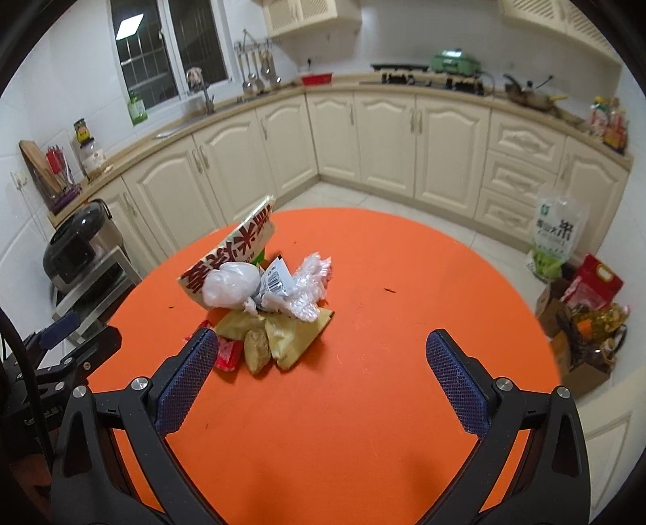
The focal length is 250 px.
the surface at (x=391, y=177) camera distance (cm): 147.3
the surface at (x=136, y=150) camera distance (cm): 103.4
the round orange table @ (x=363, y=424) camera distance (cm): 16.3
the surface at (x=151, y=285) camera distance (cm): 31.5
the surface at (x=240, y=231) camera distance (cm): 25.2
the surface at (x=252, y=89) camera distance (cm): 163.7
